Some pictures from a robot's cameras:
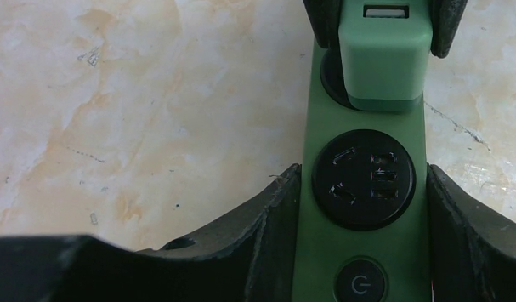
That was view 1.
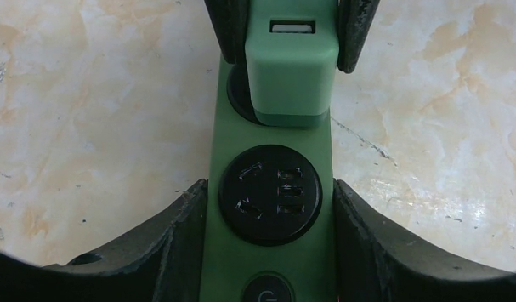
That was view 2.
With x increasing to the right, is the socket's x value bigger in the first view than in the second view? yes
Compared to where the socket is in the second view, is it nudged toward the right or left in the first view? right
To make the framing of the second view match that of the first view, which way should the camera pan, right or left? left
